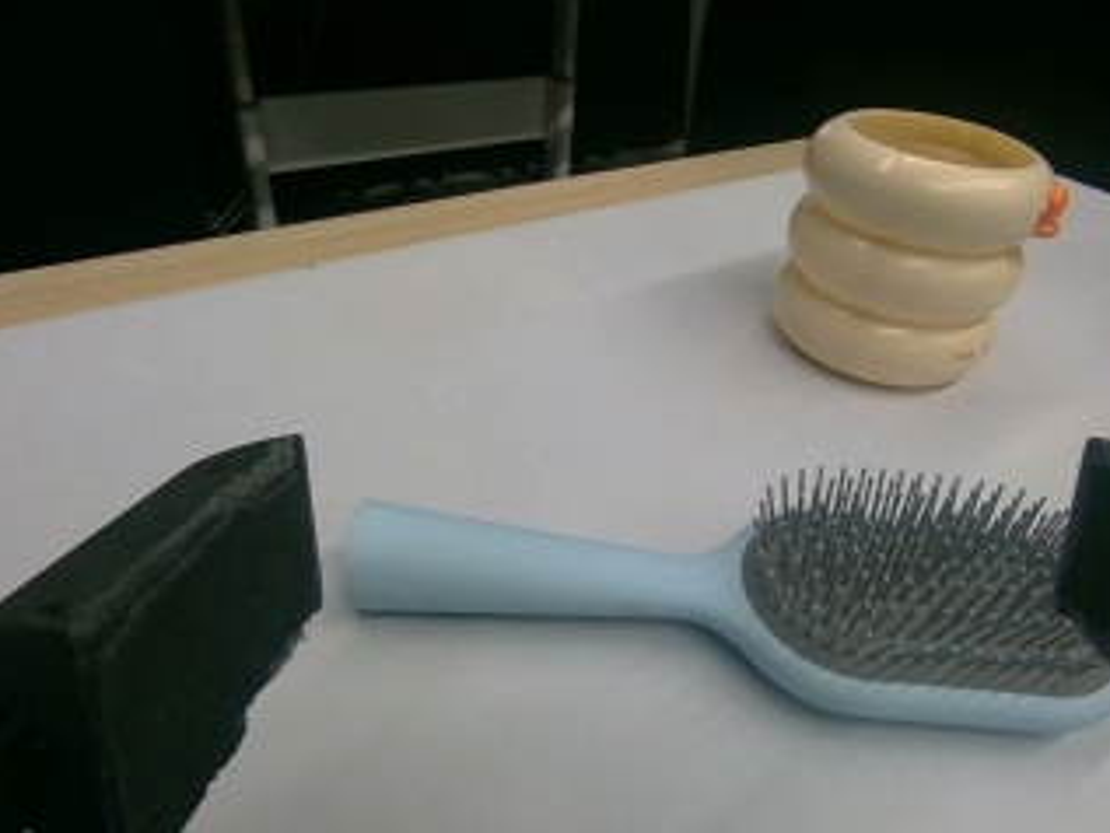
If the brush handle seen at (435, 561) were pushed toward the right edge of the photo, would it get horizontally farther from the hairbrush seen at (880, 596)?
No.
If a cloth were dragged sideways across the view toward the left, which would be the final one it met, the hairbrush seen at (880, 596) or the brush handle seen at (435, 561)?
The brush handle.
